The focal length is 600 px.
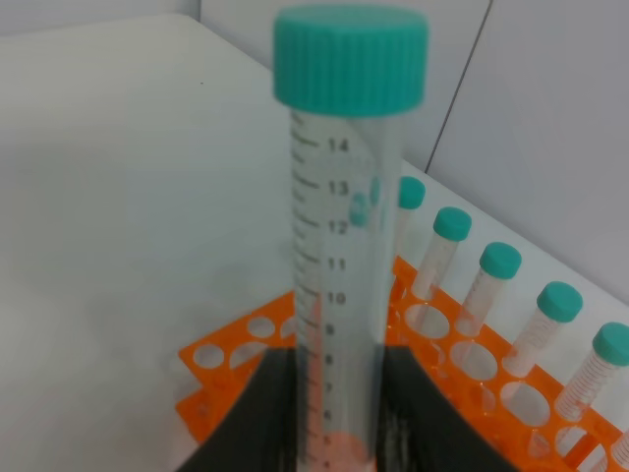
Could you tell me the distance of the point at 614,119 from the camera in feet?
1.502

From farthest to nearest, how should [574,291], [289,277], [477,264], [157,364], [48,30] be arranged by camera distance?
[48,30] → [477,264] → [289,277] → [157,364] → [574,291]

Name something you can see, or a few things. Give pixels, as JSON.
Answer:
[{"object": "clear plastic test tube", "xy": [339, 247]}]

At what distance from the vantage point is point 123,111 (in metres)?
0.579

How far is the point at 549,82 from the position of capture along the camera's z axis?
1.579ft

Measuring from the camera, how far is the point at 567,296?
0.319 m

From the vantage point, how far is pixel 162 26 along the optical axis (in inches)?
28.91

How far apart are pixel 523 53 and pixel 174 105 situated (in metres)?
0.333

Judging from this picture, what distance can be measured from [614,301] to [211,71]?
0.474 metres

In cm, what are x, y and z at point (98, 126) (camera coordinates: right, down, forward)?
(-19.9, -10.1, 55.2)

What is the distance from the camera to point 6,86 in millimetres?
564

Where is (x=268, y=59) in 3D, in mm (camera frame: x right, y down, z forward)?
(-57, -212, 717)

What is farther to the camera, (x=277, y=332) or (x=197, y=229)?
(x=197, y=229)

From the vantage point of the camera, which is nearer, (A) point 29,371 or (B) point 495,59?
(A) point 29,371

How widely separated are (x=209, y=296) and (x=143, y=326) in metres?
0.052

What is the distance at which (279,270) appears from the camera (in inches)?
18.36

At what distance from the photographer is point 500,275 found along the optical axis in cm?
33.0

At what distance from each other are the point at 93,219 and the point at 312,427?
15.79 inches
